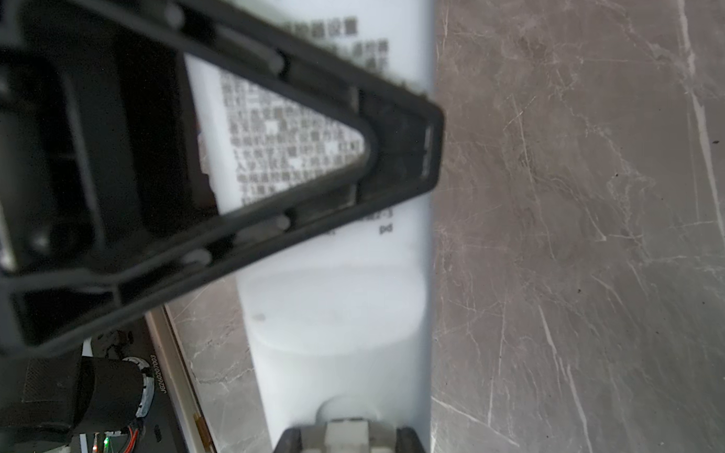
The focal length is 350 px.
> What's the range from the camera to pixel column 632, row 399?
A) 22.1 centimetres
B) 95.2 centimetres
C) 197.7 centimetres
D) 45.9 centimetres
A
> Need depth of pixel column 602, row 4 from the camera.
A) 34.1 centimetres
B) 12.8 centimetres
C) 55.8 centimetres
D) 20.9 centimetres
A
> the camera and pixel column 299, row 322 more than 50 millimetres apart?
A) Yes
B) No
A
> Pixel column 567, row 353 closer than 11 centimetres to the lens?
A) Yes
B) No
B
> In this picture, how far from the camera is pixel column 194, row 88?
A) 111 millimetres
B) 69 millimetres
B
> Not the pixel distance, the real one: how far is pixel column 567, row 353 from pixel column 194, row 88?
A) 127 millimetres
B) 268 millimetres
B
